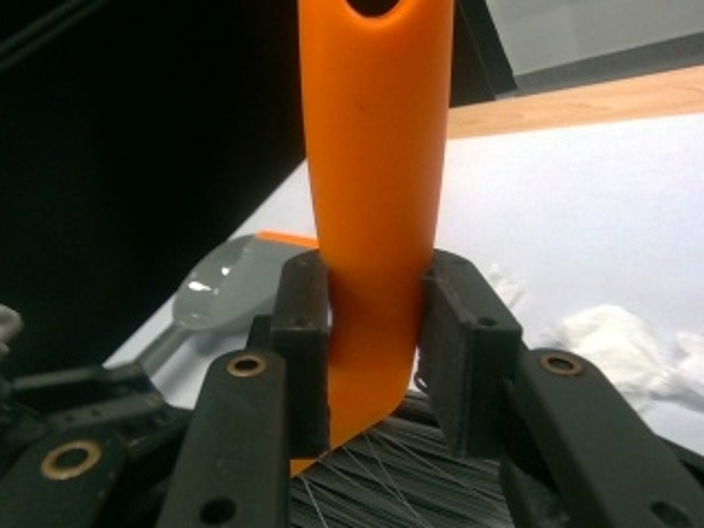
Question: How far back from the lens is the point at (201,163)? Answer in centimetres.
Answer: Depth: 80.2 centimetres.

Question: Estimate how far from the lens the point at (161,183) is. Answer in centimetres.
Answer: Maybe 76.7 centimetres.

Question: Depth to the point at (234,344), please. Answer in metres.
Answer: I'd estimate 0.428 metres.

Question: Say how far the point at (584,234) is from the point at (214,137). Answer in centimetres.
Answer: The distance is about 66.4 centimetres.

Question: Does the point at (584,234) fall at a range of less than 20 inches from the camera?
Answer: Yes

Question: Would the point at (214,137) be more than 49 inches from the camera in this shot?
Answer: No

